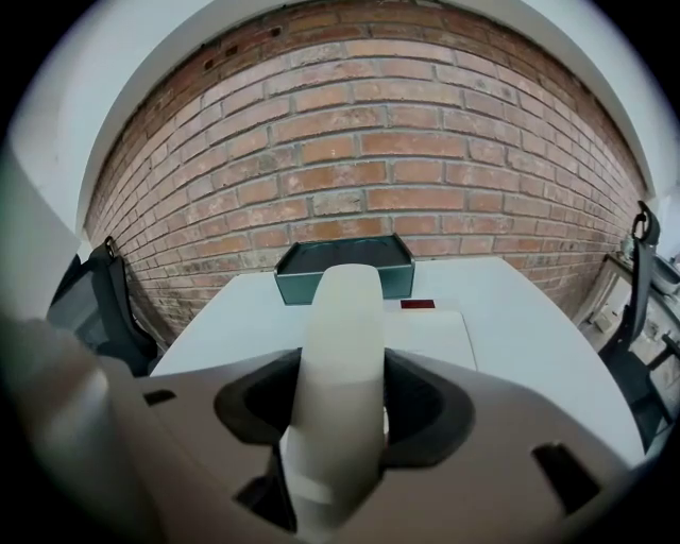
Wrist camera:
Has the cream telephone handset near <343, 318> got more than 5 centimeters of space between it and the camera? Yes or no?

yes

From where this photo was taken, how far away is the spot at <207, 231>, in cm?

39.2 centimeters

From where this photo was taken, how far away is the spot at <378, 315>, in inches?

4.2 inches

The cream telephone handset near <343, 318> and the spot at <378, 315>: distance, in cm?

2.4 centimeters

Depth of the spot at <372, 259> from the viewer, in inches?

11.1 inches

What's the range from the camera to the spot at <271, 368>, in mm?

73 millimeters

